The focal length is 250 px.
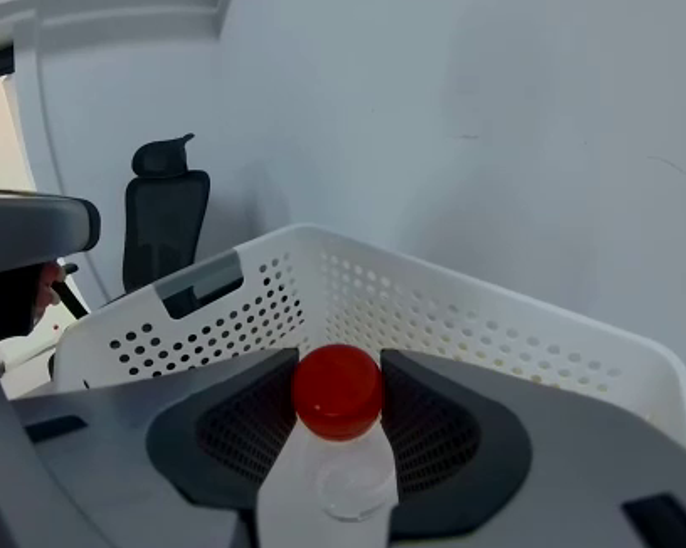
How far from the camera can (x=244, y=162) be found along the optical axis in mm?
1238

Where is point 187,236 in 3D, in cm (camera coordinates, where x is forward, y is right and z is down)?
(80.8, -54.6, -11.5)

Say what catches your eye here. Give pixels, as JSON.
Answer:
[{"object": "red cap", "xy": [338, 392]}, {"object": "translucent bottle", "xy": [325, 498]}]

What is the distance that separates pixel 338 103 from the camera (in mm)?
687

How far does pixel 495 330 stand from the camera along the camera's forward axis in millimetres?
180

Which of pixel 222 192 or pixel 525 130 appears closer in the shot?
pixel 525 130

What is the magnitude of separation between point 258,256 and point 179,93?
1.388 m

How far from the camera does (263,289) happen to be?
10.46 inches

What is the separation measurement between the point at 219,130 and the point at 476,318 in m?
1.566

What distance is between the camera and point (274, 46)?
71.5cm

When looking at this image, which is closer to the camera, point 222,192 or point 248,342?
point 248,342

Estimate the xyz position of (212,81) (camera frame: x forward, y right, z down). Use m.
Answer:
(1.042, -0.727, -1.017)

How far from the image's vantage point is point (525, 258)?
55.7 cm

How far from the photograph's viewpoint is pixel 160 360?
206mm

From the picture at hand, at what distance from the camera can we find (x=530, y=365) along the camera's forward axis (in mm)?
170

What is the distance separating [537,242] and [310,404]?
64.9 cm

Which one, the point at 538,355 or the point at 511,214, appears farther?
the point at 511,214

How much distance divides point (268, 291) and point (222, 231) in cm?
151.0
